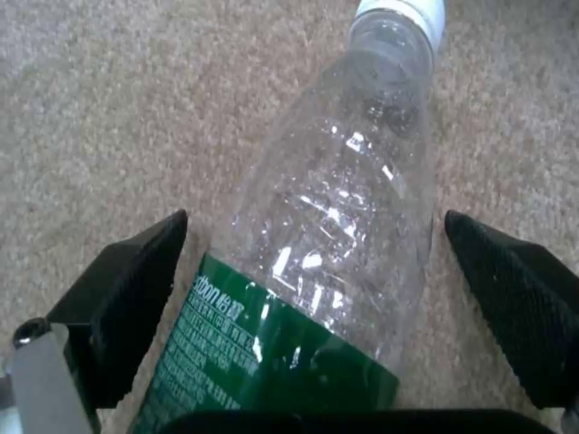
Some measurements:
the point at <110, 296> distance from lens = 7.4 cm
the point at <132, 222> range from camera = 12.7 cm
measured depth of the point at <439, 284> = 11.6 cm
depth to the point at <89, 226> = 12.7 cm
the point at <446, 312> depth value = 11.4 cm
